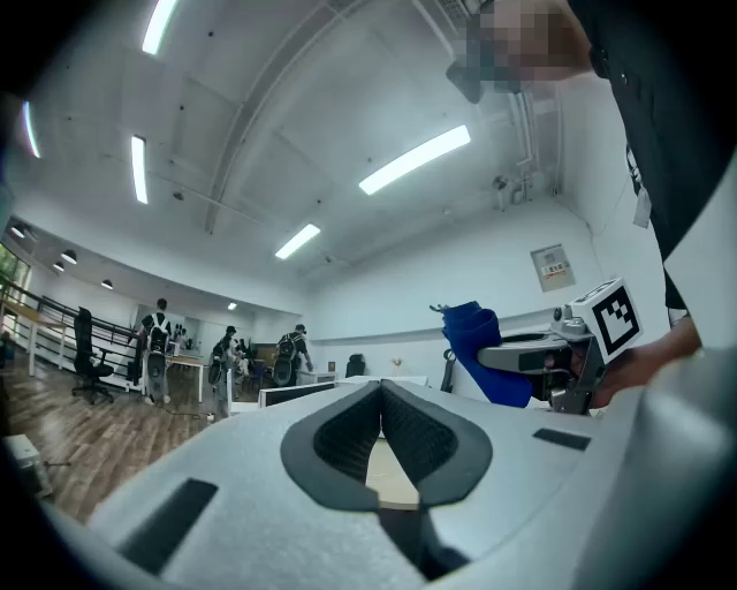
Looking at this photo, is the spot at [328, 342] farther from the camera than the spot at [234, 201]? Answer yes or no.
yes
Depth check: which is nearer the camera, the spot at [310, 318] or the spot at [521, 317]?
the spot at [521, 317]
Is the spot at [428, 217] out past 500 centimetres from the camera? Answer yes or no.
no
